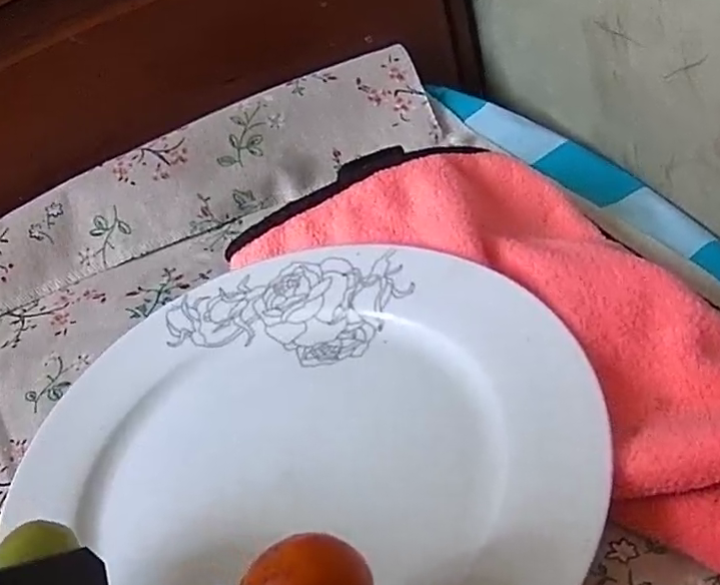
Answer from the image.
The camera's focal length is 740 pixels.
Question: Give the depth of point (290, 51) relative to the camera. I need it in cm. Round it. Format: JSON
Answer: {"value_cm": 42}

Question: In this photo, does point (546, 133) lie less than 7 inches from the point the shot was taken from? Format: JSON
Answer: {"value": false}

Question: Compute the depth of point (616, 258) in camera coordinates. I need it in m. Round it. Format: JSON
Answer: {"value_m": 0.25}

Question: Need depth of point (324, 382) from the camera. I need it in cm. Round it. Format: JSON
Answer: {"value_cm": 26}

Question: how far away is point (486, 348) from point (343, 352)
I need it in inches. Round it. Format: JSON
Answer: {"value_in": 2}

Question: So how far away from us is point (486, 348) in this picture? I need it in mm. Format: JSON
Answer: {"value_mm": 239}

